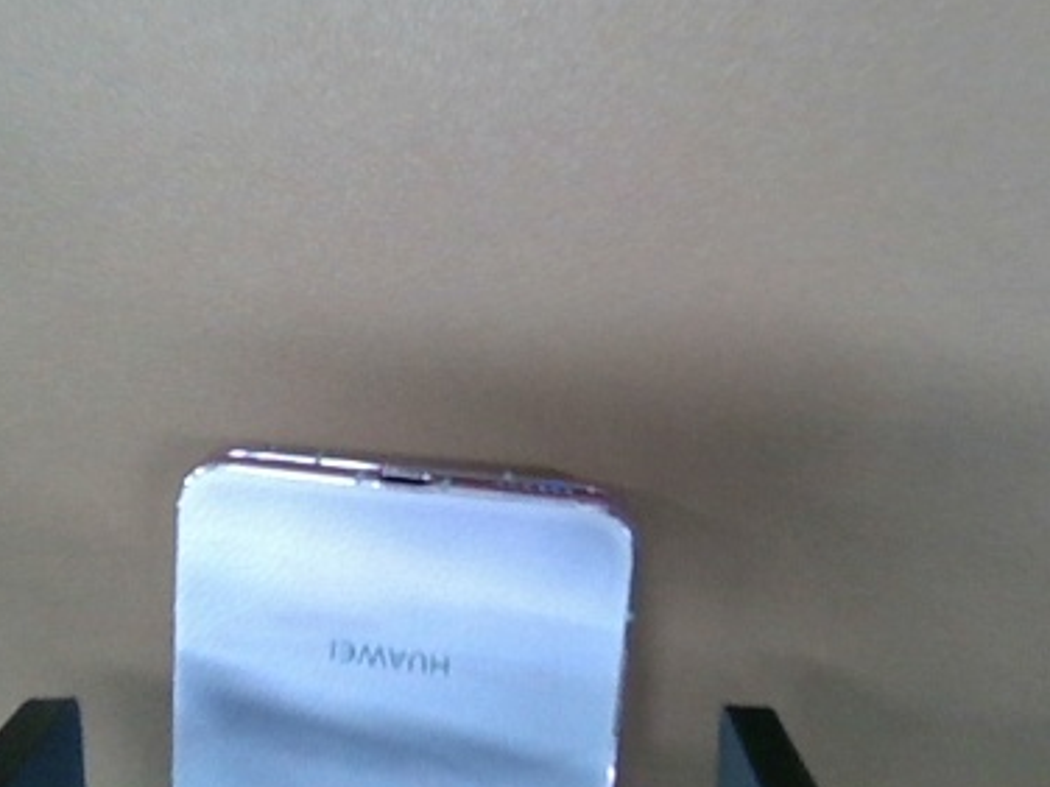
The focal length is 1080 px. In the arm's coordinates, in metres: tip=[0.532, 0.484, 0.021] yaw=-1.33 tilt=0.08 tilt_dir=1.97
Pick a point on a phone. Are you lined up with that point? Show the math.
Phone: at (403, 629)
Spot straight below the gripper: (418, 702)
Gap right in the image ≈ -0.002 m
Gap up in the image ≈ 0.013 m
Image right, in the arm's axes = (cos(yaw), sin(yaw)) = (cos(-1.33), sin(-1.33)) = (0.238, -0.971)
Image up, in the arm's axes = (-sin(yaw), cos(yaw)) = (0.971, 0.238)
Move = gap right · image right + gap up · image up = -0.002 · (0.238, -0.971) + 0.013 · (0.971, 0.238) = (0.012, 0.005) m
New position = tip + move = (0.532, 0.484) + (0.012, 0.005) = (0.544, 0.489) m
Length of the move = √(0.012² + 0.005²) = 0.013 m
Lined up (within 0.02 m)? 0.013 < 0.02, so yes
